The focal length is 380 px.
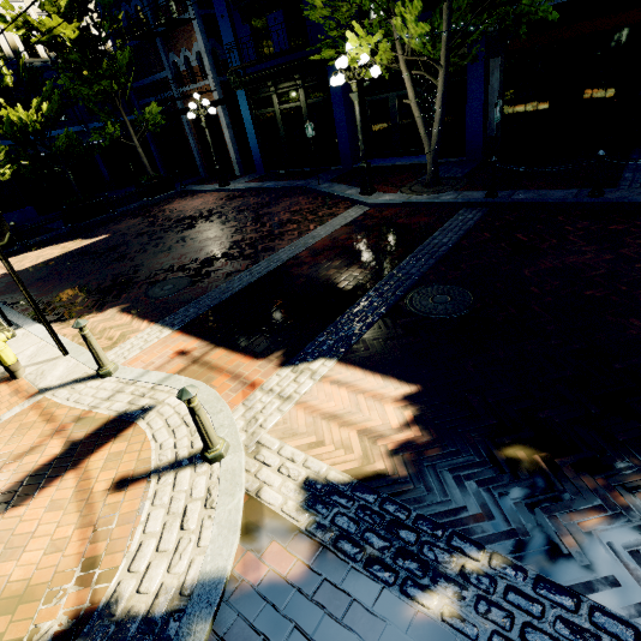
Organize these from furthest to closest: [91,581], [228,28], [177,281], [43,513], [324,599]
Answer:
[228,28]
[177,281]
[43,513]
[91,581]
[324,599]

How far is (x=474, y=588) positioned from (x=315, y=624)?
1085 millimetres

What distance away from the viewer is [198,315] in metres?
6.87

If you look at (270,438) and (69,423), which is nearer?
(270,438)

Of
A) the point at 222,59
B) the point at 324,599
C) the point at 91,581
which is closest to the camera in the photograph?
the point at 324,599

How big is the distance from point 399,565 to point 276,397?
2.27 m

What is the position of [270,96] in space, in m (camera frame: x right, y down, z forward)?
(-2.11, -9.44, 16.37)

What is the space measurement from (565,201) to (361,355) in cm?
604

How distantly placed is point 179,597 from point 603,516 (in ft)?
10.3

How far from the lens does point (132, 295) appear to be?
27.3ft

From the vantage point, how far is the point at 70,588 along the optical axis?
3.03 m

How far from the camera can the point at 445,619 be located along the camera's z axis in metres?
2.41

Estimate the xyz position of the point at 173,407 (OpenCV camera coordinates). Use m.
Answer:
(-1.81, 1.07, 4.70)

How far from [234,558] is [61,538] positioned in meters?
1.72

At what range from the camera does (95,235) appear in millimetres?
14362

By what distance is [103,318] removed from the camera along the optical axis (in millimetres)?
7570

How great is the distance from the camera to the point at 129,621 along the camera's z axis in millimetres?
2712

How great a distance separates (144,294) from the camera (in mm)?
8224

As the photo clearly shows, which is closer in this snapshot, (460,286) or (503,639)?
(503,639)

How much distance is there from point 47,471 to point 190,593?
242 centimetres

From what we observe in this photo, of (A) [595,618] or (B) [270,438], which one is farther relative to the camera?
(B) [270,438]

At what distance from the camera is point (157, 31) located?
17.5m

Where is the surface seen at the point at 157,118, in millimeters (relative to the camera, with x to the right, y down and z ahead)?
(-7565, -9388, 17992)
